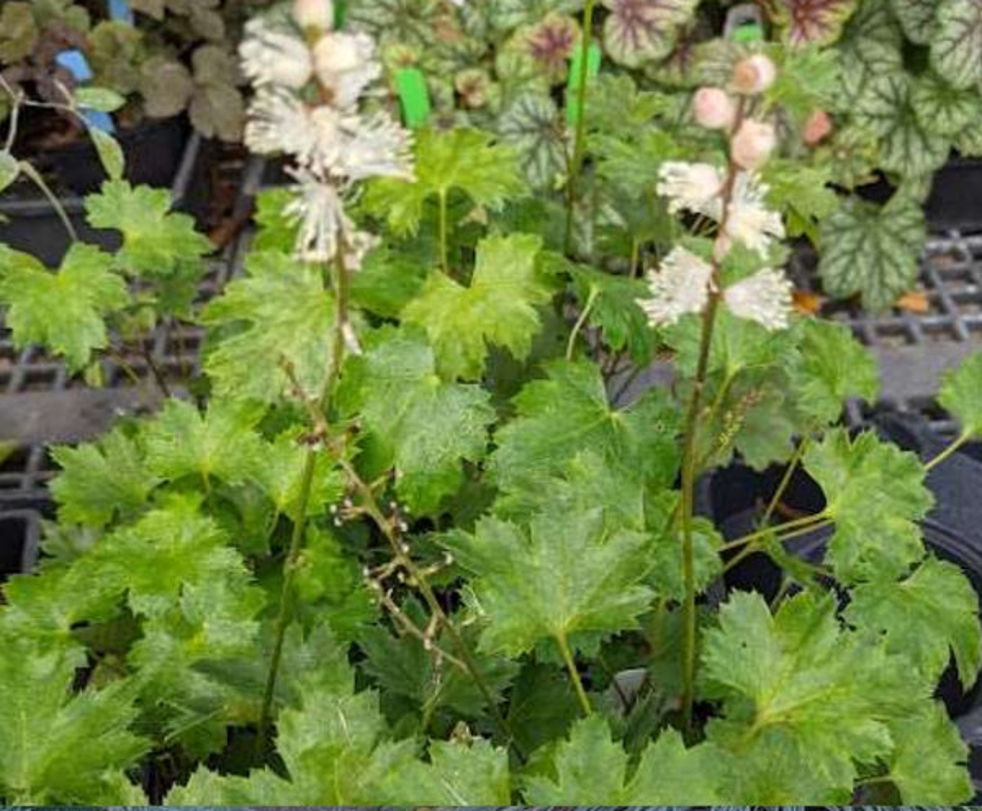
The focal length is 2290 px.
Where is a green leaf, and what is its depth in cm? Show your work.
Position in the image: (554, 579)
Opposite edges: (470, 584), (644, 576)
Apparent size = √((644 - 470)² + (584 - 576)²) = 174 px
Real size ≈ 5.6 cm
Distance from the camera = focal length · real size / apparent size = 2290 · 5.6 / 174 = 73.7 cm
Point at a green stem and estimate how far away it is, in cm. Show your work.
Position in the image: (444, 234)
Opposite edges: (442, 190), (447, 273)
Apparent size = √((447 - 442)² + (273 - 190)²) = 83 px
Real size ≈ 3.3 cm
Distance from the camera = focal length · real size / apparent size = 2290 · 3.3 / 83 = 91.0 cm
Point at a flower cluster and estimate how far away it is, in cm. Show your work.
Position in the image: (725, 211)
Opposite edges: (702, 309), (742, 61)
Apparent size = √((742 - 702)² + (309 - 61)²) = 251 px
Real size ≈ 6.8 cm
Distance from the camera = focal length · real size / apparent size = 2290 · 6.8 / 251 = 62.0 cm
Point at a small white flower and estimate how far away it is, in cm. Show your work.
Position in the image: (316, 218)
Opposite edges: (308, 172), (324, 260)
Apparent size = √((324 - 308)² + (260 - 172)²) = 89 px
Real size ≈ 2.4 cm
Distance from the camera = focal length · real size / apparent size = 2290 · 2.4 / 89 = 61.8 cm
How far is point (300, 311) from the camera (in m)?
0.82
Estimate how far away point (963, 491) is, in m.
1.06
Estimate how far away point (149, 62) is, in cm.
138.6
